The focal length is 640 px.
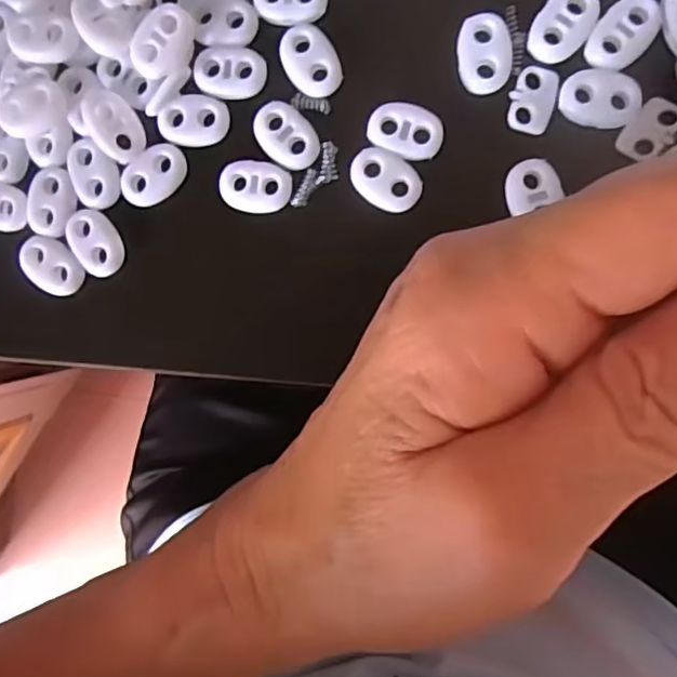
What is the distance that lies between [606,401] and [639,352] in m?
0.01

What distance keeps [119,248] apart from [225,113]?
0.06 metres

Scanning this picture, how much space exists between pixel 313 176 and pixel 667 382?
12.9 centimetres

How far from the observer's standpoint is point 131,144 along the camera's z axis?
0.20 meters

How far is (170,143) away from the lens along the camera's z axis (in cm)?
20.2

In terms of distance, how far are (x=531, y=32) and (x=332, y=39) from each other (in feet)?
0.19

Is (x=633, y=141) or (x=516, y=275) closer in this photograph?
(x=516, y=275)

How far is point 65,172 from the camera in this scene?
205 mm

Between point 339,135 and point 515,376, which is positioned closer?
point 515,376

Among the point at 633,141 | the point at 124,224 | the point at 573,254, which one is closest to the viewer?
the point at 573,254

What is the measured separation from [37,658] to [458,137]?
0.19m

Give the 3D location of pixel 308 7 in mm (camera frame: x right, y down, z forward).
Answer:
(-9, -102, 194)

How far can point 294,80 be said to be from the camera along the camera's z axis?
196 mm

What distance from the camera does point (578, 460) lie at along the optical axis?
0.318 ft

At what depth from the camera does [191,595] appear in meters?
0.14

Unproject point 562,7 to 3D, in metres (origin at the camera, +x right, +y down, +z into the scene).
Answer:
(0.065, -0.096, 0.185)

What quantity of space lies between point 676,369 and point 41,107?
19.3cm

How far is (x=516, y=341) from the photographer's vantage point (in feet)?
0.33

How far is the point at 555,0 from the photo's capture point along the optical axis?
18.5cm

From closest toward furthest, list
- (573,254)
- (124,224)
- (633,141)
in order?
(573,254)
(633,141)
(124,224)

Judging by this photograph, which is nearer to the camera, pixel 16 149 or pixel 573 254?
pixel 573 254

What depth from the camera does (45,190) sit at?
20.5cm

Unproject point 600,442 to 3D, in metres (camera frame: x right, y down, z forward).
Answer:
(0.040, 0.016, 0.098)
